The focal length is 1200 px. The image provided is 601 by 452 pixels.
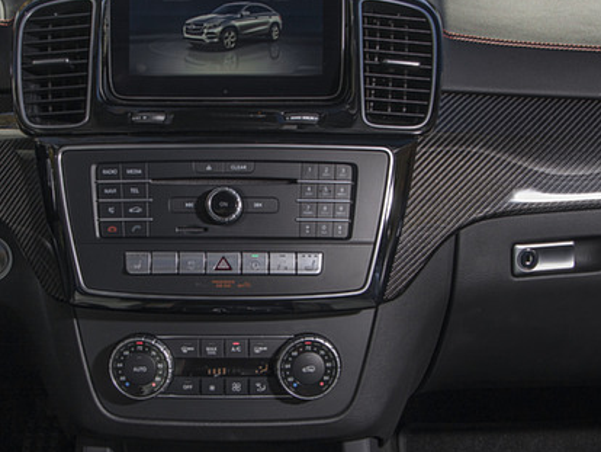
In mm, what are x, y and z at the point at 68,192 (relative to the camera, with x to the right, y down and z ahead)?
(-443, -65, 2261)

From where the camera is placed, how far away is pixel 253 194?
225 cm

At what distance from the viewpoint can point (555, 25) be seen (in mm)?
2495

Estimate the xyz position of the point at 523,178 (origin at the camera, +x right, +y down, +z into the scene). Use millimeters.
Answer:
(428, -92, 2408)

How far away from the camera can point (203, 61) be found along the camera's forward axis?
7.23 feet

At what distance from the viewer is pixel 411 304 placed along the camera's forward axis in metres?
2.42

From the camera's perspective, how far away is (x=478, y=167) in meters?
2.38

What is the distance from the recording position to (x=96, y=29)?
7.27ft

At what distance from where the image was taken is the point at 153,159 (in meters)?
2.24

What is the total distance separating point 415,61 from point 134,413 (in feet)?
2.83

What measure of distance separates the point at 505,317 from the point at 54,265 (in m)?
0.94

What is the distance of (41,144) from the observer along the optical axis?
2268mm

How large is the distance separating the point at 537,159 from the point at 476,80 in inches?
7.6

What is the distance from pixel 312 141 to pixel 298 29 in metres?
0.21

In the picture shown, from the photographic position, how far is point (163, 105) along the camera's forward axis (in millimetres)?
2211

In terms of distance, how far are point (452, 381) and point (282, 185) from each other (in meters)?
0.71

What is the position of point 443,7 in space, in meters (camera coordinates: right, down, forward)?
(0.28, -0.44, 2.49)

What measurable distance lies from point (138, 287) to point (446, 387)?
826 mm
